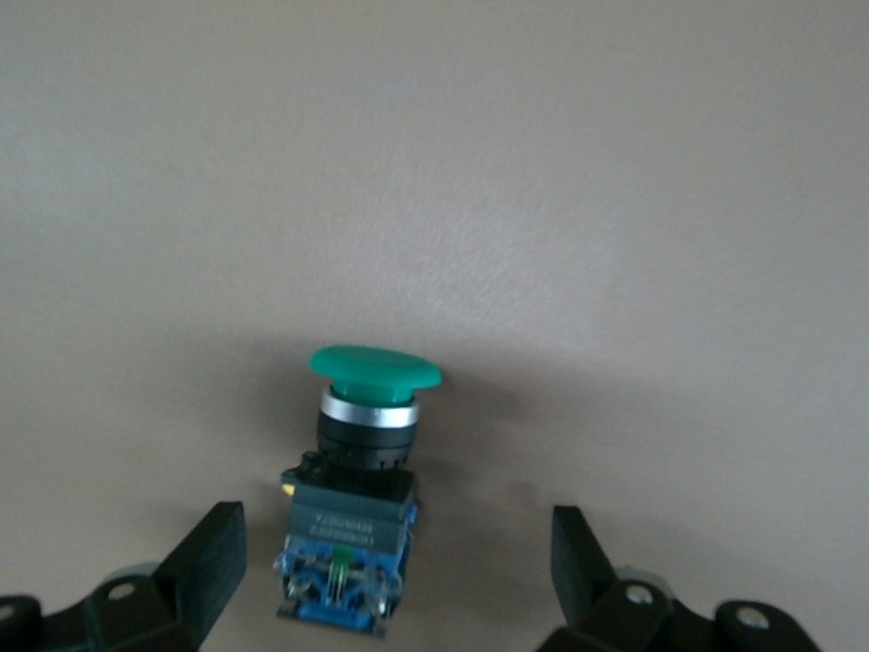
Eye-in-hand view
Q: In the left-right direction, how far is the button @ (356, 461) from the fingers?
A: My estimate is 1.2 cm left.
